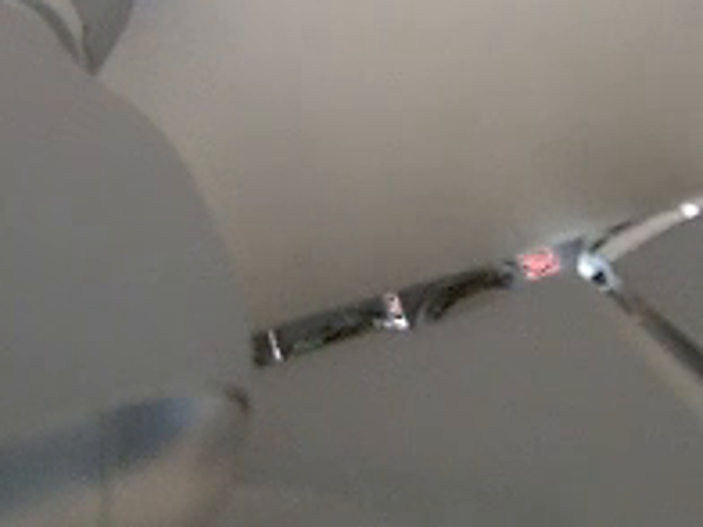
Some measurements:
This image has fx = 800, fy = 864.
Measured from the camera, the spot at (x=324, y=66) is 0.121 m away.
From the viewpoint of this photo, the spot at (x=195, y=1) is 0.122 m away.
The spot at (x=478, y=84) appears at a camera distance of 0.119 m.
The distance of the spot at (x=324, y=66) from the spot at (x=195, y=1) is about 0.023 m.
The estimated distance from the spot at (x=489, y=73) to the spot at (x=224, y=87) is 0.040 m.
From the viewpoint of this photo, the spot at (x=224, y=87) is 0.122 m away.
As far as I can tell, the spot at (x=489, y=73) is 0.119 m from the camera.
